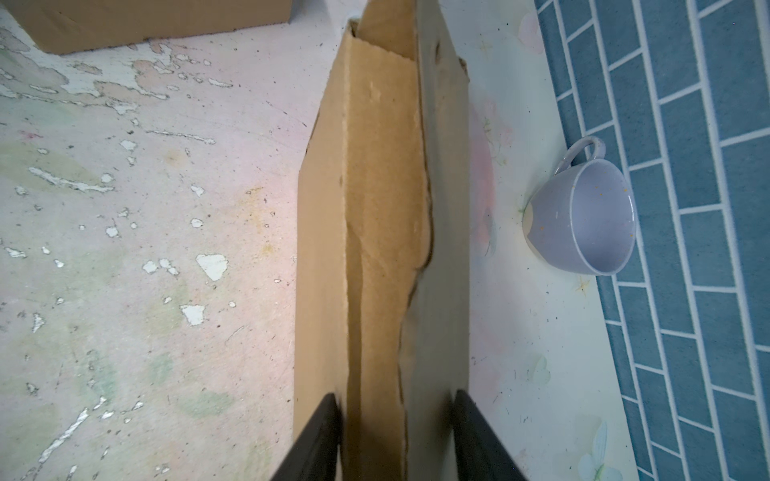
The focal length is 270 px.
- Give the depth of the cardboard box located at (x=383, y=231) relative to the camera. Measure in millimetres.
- 82mm
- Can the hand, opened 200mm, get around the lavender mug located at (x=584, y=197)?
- Yes
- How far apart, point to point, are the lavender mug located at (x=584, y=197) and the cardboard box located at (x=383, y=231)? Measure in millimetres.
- 364mm
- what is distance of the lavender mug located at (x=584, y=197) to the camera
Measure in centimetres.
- 34.4cm
